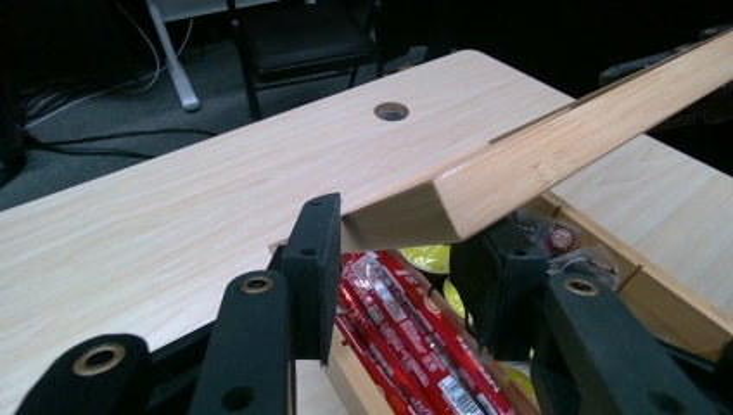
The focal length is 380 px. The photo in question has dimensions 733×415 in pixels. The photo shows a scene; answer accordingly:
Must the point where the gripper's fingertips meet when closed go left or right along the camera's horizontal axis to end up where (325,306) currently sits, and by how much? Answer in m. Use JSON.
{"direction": "left", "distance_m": 0.018}

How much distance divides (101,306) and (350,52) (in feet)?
3.344

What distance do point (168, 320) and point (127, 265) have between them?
8.2cm

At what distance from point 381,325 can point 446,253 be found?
0.072 metres

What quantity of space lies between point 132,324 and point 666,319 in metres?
0.415

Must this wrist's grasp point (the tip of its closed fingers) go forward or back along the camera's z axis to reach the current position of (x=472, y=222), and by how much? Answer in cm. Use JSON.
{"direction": "back", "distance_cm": 4.1}

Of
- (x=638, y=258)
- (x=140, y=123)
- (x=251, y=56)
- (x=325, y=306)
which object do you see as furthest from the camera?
(x=140, y=123)

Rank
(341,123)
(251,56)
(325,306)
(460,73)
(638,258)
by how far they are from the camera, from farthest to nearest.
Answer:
(251,56), (460,73), (341,123), (638,258), (325,306)

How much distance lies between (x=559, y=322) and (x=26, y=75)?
228.2 centimetres

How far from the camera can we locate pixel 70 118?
162.5 centimetres

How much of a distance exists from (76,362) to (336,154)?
1.401ft

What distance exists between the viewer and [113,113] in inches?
65.16

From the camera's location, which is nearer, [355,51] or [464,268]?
[464,268]

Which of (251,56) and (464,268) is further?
(251,56)

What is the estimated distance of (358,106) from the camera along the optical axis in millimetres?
549

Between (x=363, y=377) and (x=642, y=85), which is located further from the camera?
(x=363, y=377)

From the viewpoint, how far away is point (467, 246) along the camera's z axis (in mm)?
91

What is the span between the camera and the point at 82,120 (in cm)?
161.9

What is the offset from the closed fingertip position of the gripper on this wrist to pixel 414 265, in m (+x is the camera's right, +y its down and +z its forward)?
(0.024, 0.033, 0.152)

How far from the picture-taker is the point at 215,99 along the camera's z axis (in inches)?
68.28

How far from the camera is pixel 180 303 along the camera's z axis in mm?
328

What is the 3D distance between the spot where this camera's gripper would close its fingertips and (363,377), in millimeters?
137

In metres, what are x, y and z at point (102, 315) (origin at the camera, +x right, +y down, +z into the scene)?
(-0.227, 0.093, 0.320)

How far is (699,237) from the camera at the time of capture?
1.248 feet

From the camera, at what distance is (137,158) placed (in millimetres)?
1438

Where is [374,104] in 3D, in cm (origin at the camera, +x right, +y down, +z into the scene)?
(1.1, -15.1, 55.1)

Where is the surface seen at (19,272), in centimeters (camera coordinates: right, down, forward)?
(-32.5, 6.1, 35.0)
